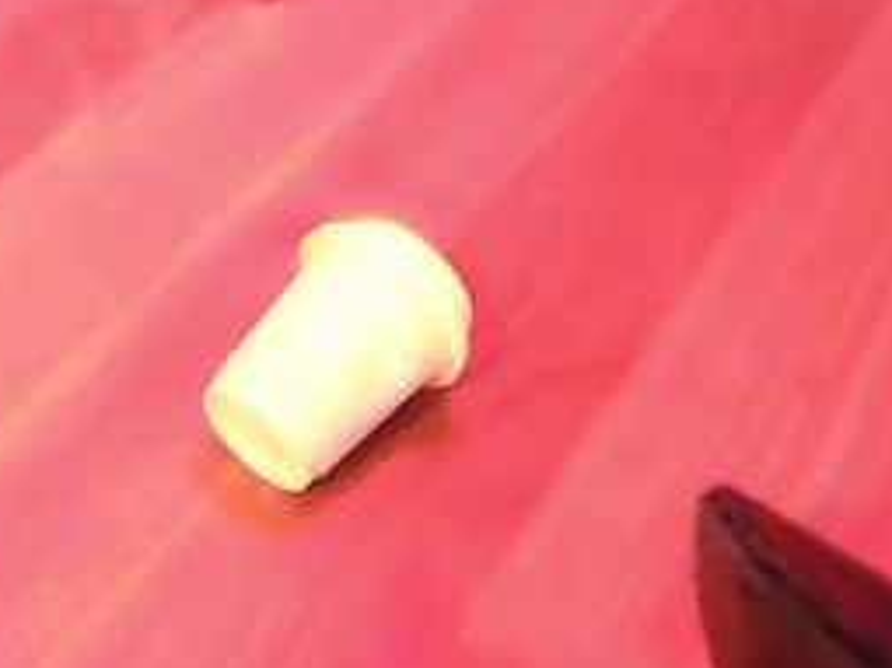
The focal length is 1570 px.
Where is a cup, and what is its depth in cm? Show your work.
Position in the image: (372, 320)
Edges: (217, 428), (445, 260)
Size in pixels = √((445 - 217)² + (428 - 260)²) = 283 px
Actual size ≈ 5.1 cm
Depth = focal length × actual size / size in pixels = 1570 × 5.1 / 283 = 28.3 cm
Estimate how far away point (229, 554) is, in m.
0.27
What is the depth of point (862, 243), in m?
0.33
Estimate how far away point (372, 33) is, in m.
0.39
